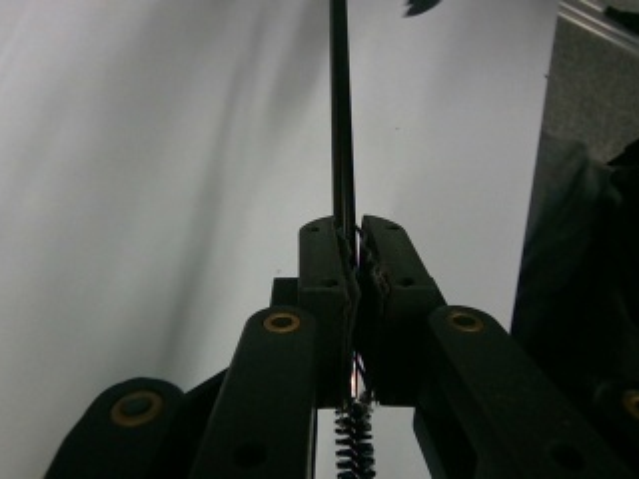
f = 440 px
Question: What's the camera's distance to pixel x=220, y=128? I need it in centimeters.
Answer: roughly 22.0 centimeters

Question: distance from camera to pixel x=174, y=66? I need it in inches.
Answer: roughly 8.7 inches

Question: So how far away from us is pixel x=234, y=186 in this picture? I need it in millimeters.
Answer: roughly 215 millimeters

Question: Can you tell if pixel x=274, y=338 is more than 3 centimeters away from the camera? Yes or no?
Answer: yes

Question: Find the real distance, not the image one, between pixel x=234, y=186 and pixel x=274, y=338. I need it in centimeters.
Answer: roughly 15.7 centimeters

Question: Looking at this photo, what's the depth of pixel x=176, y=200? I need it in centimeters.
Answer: roughly 20.8 centimeters

